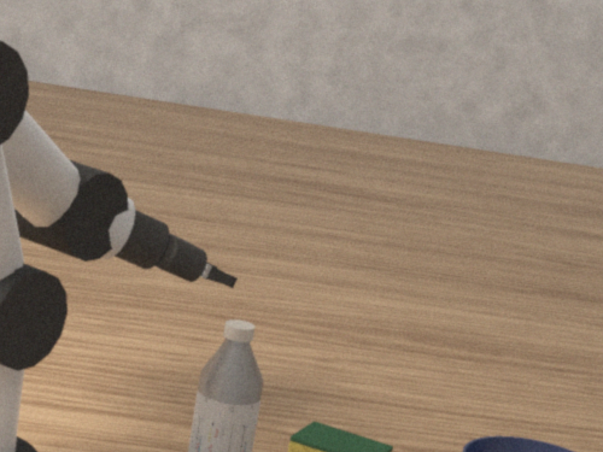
Operator: the surface at 299,236 further from lens than the bottle seen at 224,420
1) No 2) Yes
Robot: 2
Operator: the surface at 234,426 further from lens than the surface at 579,420
1) Yes 2) No
Robot: 2
Operator: the surface at 454,362 further from lens than the surface at 507,446
1) No 2) Yes
Robot: 2
Operator: the surface at 492,338 further from lens than the surface at 191,189
1) No 2) Yes
Robot: 1
Operator: Say how far the bottle seen at 224,420 is from the surface at 191,189.
1) 0.66 m 2) 0.30 m 3) 1.45 m
Robot: 3
